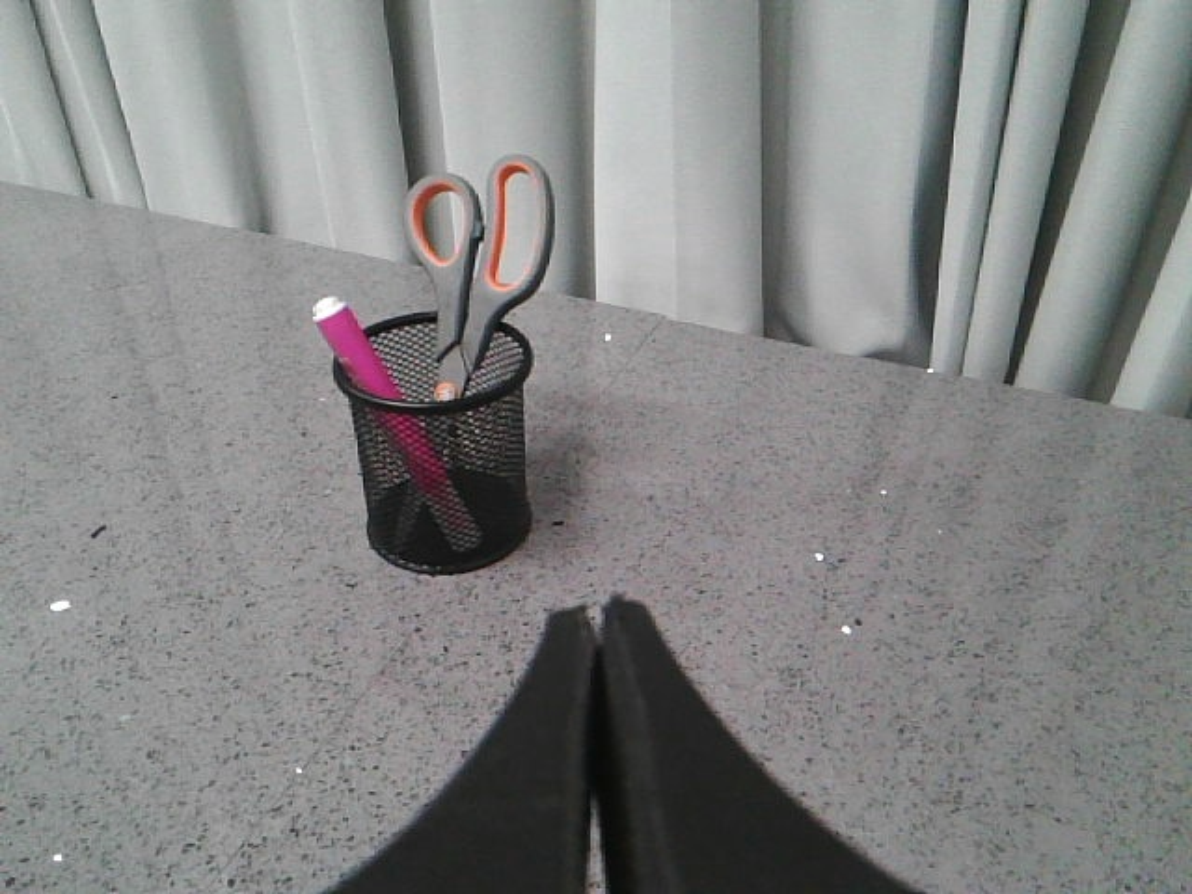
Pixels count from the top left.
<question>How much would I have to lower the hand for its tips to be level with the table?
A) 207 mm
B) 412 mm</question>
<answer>A</answer>
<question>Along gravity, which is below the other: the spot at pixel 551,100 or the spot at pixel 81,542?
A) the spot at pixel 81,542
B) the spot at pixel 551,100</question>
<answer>A</answer>
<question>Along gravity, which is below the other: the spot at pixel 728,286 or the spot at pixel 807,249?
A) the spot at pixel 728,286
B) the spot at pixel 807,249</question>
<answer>A</answer>
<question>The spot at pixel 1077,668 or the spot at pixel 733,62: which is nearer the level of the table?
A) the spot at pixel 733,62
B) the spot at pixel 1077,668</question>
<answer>B</answer>
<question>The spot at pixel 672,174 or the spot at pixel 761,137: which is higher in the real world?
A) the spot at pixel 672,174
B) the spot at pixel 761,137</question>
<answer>B</answer>
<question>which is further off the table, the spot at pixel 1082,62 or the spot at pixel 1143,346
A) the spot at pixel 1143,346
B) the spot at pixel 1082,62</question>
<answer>B</answer>
